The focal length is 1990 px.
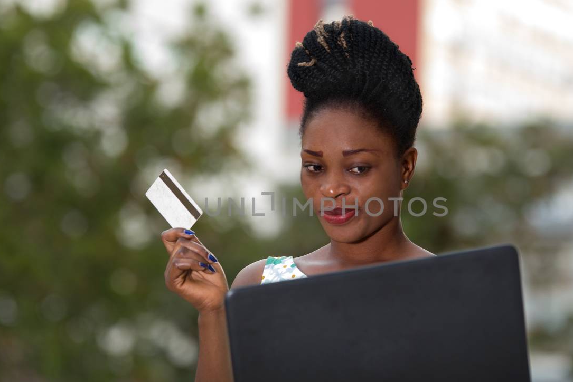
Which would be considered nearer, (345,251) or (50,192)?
(345,251)

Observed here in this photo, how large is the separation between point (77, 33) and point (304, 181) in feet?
53.2

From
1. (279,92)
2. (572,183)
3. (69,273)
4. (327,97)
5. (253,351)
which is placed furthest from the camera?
(279,92)

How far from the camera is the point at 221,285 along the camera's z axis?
316 cm

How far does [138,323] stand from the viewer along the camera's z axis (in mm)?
19914

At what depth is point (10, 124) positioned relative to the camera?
62.6 feet

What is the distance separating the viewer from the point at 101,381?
19057 mm

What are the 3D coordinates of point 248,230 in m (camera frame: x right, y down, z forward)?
(-0.40, 0.41, 20.79)

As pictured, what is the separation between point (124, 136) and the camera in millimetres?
19945

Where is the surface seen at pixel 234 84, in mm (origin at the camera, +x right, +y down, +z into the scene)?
(-544, -1114, 20709)

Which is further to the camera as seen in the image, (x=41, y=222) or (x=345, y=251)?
(x=41, y=222)

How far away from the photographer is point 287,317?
2658 mm

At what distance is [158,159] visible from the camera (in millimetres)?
19937

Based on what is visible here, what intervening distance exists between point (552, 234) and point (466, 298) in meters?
48.2

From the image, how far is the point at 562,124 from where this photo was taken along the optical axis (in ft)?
154

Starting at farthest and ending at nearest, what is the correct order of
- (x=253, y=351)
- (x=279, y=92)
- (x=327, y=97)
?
(x=279, y=92) > (x=327, y=97) > (x=253, y=351)

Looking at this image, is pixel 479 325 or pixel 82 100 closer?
pixel 479 325

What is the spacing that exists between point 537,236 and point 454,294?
96.4 ft

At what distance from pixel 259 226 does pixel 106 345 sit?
343 centimetres

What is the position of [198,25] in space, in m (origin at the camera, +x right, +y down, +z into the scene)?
(-0.91, -1.72, 20.61)

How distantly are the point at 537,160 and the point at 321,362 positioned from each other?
27628 mm

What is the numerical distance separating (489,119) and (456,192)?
885 centimetres

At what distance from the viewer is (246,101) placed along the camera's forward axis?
819 inches
